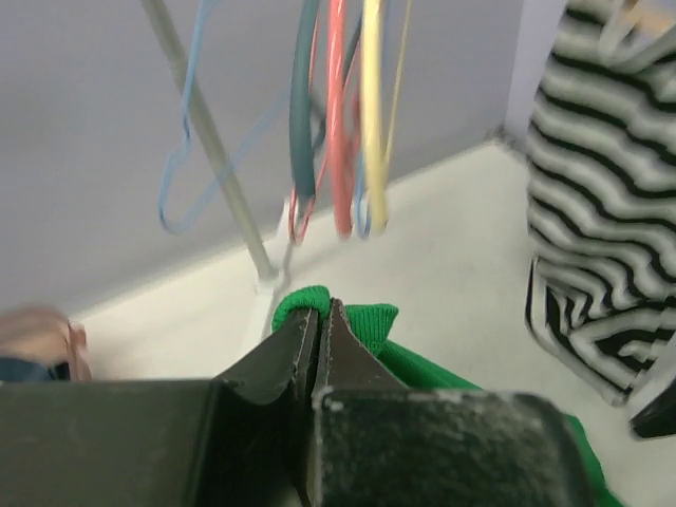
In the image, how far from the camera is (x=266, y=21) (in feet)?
1.851

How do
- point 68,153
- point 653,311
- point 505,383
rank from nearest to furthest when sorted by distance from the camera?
point 653,311
point 505,383
point 68,153

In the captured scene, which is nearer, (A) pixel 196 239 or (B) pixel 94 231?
(B) pixel 94 231

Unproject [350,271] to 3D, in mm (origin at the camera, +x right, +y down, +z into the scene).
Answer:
(24, 23, 690)

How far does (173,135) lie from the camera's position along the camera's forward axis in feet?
2.023

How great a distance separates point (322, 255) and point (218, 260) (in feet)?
0.638

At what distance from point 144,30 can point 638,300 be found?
64.8 centimetres

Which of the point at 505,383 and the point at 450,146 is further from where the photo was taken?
the point at 450,146

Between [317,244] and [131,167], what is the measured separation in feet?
1.053

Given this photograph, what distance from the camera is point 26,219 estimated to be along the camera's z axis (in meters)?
0.605

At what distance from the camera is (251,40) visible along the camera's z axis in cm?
57.4

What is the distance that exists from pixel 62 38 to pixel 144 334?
1.404 ft

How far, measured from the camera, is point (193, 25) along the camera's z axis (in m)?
0.518

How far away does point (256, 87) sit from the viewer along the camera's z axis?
62.1 centimetres

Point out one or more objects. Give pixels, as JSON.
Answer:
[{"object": "hanger", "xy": [372, 127]}]

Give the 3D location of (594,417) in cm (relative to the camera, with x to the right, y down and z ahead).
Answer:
(30.8, 19.0, 48.9)

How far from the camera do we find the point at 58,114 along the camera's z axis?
21.00 inches

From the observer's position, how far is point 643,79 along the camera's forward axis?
349 mm
